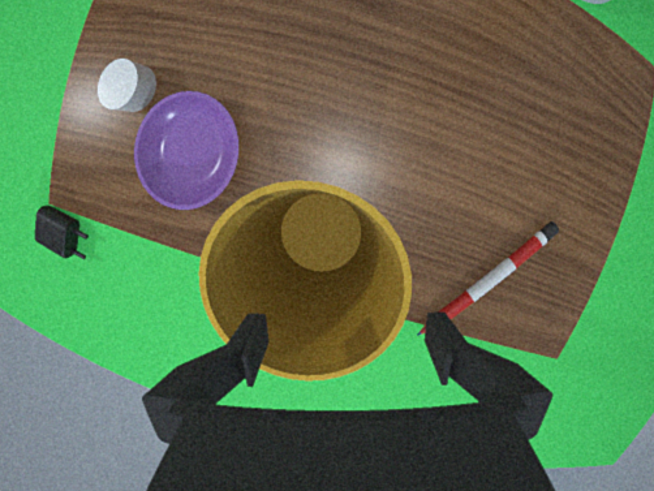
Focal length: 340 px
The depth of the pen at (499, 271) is 0.227 m.
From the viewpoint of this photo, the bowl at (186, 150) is 0.223 m away.
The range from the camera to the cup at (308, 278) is 0.229 m.
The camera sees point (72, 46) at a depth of 0.206 m.
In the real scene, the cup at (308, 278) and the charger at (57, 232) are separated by 0.217 m, point to point.
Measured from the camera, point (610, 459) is 0.296 m away.
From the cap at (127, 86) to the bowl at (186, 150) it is 0.066 m.
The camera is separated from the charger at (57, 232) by 0.227 m.
